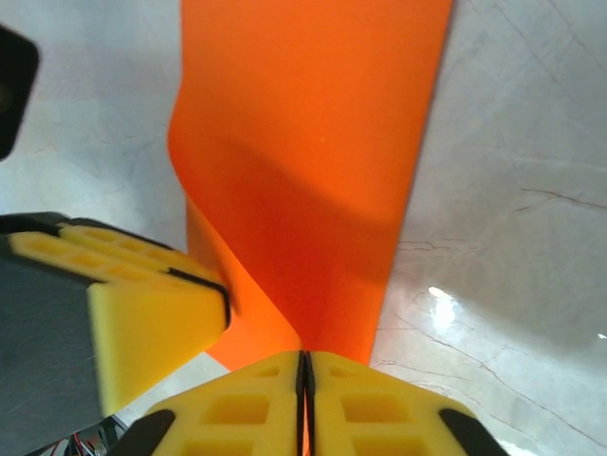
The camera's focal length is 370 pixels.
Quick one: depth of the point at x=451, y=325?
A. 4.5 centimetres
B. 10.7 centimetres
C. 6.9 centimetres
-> B
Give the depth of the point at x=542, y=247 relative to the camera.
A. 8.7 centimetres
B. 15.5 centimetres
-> A
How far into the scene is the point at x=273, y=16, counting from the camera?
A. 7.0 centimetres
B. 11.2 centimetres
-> B
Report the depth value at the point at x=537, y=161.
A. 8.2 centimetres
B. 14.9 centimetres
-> A
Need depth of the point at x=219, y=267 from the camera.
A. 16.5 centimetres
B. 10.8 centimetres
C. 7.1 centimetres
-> A
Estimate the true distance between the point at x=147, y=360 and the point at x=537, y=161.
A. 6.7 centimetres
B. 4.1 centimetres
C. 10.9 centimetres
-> C
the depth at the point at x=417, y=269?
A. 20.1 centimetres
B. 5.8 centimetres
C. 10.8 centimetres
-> C
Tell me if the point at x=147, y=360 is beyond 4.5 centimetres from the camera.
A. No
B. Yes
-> B
